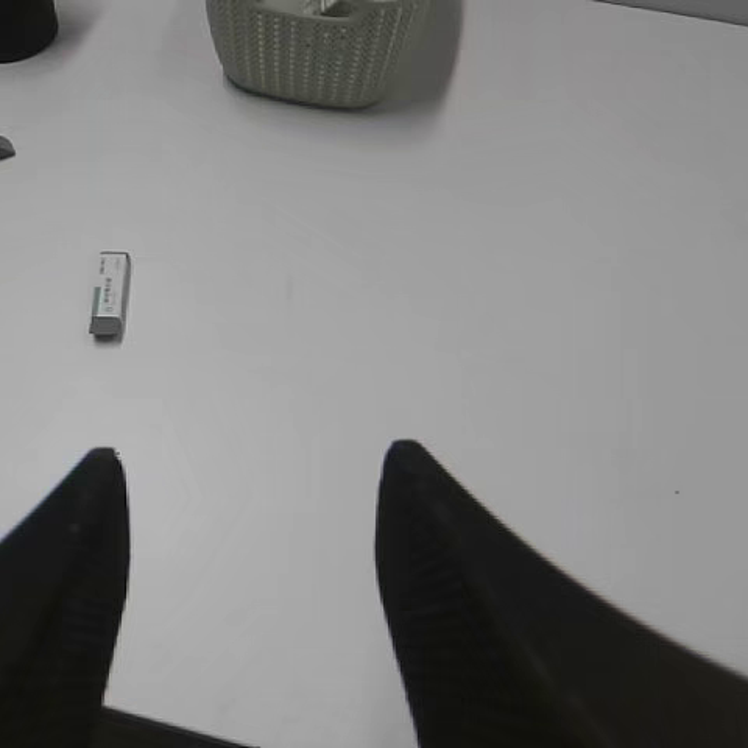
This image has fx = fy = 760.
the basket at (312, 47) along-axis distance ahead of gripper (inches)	16
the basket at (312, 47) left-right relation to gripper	right
